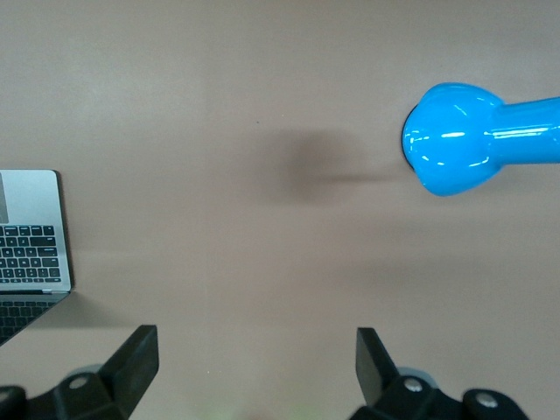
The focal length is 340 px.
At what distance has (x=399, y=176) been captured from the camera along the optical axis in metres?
0.58

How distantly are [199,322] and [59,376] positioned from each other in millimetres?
284

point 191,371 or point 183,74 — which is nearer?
point 183,74

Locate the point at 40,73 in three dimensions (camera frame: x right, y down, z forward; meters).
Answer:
(-0.375, -0.215, 0.521)

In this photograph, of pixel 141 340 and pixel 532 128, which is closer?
pixel 141 340

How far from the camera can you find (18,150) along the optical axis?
541 millimetres

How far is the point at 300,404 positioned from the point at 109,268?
44.2cm

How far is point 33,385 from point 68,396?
2.338 ft

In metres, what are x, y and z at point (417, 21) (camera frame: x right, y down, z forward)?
(0.214, -0.300, 0.530)

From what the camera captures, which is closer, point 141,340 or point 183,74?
point 141,340

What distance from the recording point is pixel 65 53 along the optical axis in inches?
20.36

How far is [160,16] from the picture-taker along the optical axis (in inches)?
20.19

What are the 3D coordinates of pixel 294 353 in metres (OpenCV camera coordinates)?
(0.023, 0.268, 0.634)

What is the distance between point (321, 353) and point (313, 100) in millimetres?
459

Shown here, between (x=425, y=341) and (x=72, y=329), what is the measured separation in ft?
2.15

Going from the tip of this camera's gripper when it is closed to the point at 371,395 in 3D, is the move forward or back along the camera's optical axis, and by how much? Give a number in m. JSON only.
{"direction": "back", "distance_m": 0.039}

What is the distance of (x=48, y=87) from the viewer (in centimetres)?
52.5

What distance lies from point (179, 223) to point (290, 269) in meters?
0.21

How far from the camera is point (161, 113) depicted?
1.774ft

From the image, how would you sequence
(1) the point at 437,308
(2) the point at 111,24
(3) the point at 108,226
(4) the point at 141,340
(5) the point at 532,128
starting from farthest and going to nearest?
(1) the point at 437,308
(3) the point at 108,226
(2) the point at 111,24
(5) the point at 532,128
(4) the point at 141,340

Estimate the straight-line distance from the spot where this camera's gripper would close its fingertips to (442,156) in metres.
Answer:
0.26

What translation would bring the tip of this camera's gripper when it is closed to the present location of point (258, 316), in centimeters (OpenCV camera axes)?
(-3.2, 13.1, 45.2)

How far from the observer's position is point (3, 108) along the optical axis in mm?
528

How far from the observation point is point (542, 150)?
10.76 inches

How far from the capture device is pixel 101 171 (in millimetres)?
554

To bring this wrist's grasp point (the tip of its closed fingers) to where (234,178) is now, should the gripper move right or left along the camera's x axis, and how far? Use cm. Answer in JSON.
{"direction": "left", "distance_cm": 6.9}

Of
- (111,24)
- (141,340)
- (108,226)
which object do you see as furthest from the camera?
(108,226)
